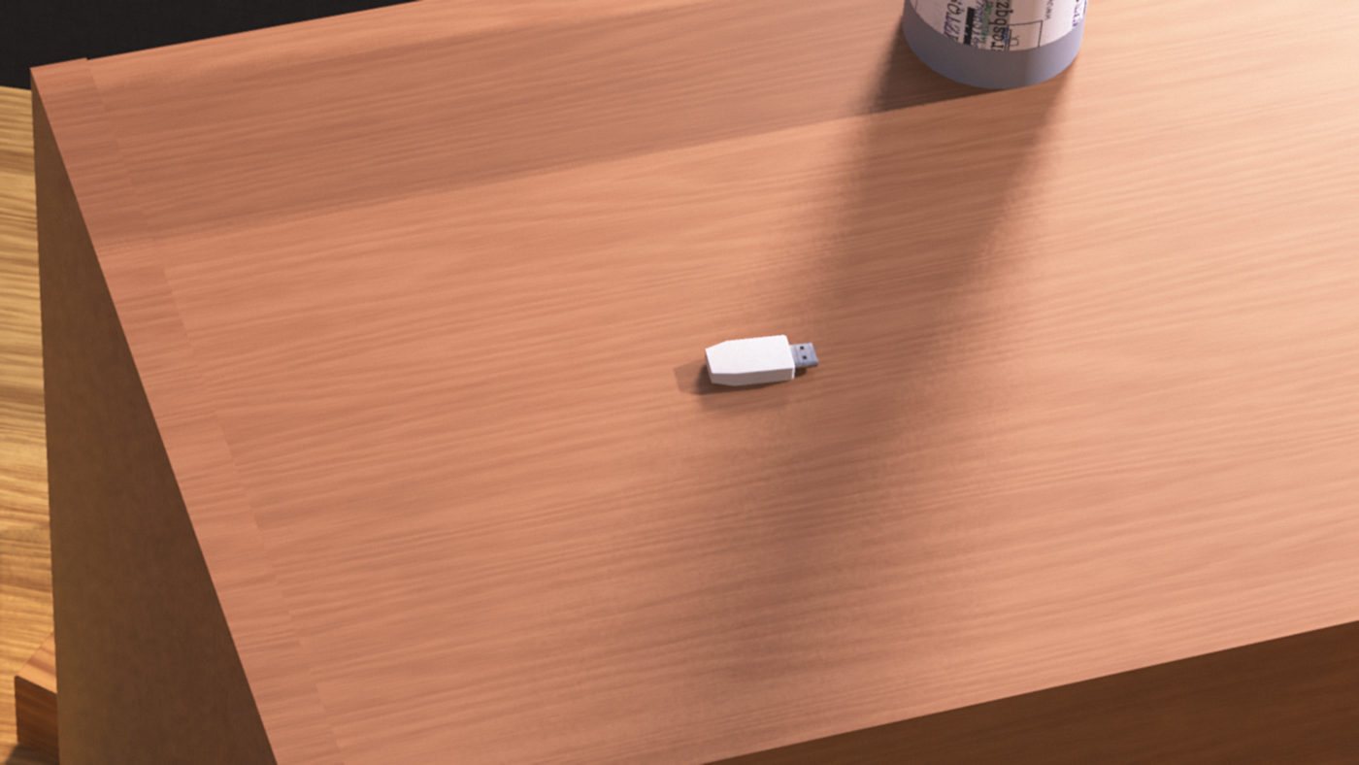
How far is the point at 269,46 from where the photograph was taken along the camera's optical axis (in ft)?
5.058

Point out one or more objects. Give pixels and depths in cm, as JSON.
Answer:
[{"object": "plug", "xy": [757, 360], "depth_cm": 146.0}]

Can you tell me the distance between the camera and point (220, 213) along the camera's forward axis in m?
1.494

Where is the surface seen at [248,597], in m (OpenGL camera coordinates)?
(-0.111, -0.055, -1.398)

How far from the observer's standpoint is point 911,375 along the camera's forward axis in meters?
1.466

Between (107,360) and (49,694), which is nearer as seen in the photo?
(107,360)

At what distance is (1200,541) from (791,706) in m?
0.125

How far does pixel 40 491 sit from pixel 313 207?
0.554m

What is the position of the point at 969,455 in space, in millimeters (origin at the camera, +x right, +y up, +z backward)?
(77, -19, -1447)

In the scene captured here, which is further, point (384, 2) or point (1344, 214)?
point (384, 2)

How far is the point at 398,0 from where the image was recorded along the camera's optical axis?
2274mm

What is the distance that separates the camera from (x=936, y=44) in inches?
60.74

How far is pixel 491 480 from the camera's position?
4.696ft

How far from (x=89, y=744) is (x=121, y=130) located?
0.244 meters

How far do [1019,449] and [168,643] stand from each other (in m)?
0.240

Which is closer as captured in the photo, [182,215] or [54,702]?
[182,215]

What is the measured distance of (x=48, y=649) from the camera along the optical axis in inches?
75.81

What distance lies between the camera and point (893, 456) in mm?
1445
